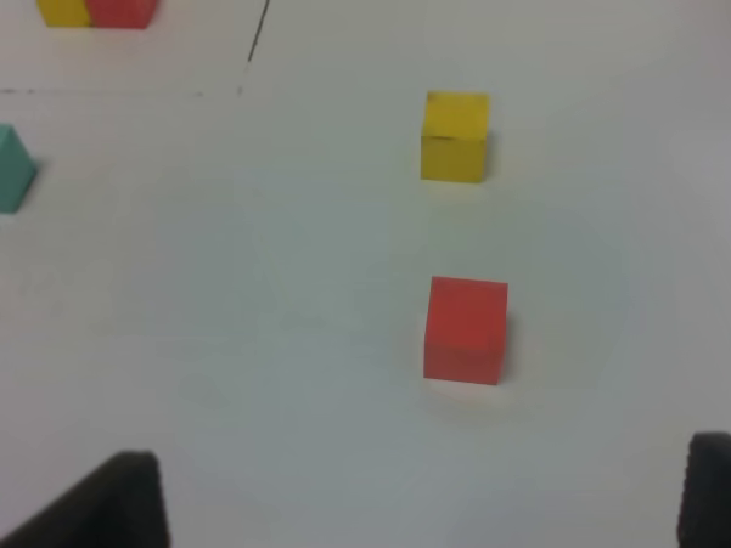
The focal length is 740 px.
Tell me the sideways offset of the yellow cube at x=455, y=130 relative to the end effector. [inches] Reply in plain English.
I'd say 1.9 inches right.
Which way should I jog the tool to line it up with the teal block at x=17, y=167, left or right? Reply in plain English.
Going by the photo, left.
How much left-right adjustment before the fingers are lined up with the red block at x=468, y=309 in inches? Reply in plain English.
About 1.7 inches right, I think.
